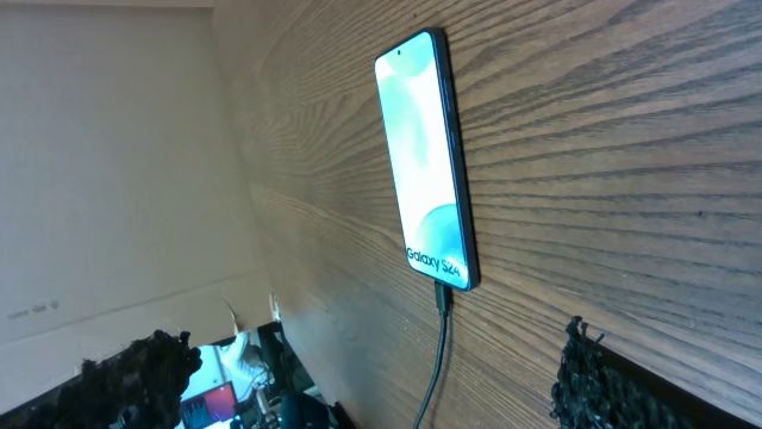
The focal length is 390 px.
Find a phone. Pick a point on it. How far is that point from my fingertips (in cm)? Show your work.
Where the fingertips would meet: at (376, 355), depth ≈ 9.5 cm
Phone: at (413, 75), depth ≈ 23.4 cm
Ahead = object depth - fingertip depth = 23.4 - 9.5 = 13.9 cm
Right of the fingertips ≈ 2.2 cm
Down from the fingertips ≈ -11.8 cm
Distance = sqrt(ahead^2 + right^2 + down^2) = sqrt(13.9^2 + 2.2^2 + (-11.8)^2) = 18.4 cm
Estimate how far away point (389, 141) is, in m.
0.281
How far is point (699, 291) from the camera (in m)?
0.134
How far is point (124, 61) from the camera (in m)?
0.793
